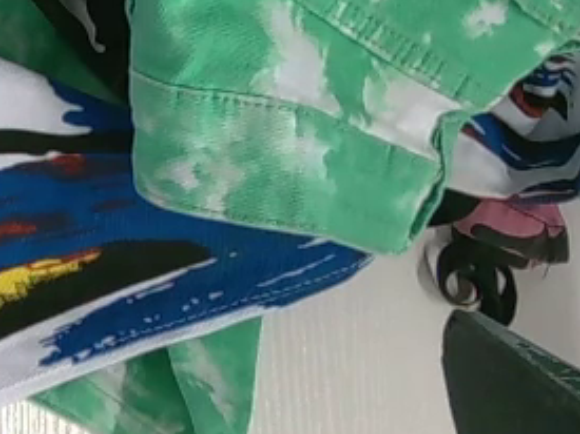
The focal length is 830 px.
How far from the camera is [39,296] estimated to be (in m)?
0.28

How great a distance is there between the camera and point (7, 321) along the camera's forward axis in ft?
0.91

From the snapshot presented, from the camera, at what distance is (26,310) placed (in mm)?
282

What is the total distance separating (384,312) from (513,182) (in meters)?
0.10

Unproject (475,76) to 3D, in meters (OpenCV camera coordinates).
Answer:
(0.057, -0.043, 0.263)

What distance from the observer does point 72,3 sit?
0.990ft

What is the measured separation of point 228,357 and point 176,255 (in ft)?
0.15

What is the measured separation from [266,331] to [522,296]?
183 millimetres

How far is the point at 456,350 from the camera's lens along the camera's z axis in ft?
0.47

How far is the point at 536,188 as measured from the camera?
13.87 inches

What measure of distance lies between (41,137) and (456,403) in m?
0.19

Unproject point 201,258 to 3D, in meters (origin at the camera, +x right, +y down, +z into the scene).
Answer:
(-0.034, 0.016, 0.312)

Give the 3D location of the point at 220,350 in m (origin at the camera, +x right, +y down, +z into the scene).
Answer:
(-0.027, 0.052, 0.318)

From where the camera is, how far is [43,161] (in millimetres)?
286

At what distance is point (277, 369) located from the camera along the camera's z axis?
37.1 centimetres

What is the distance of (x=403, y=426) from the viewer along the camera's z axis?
41.7 centimetres
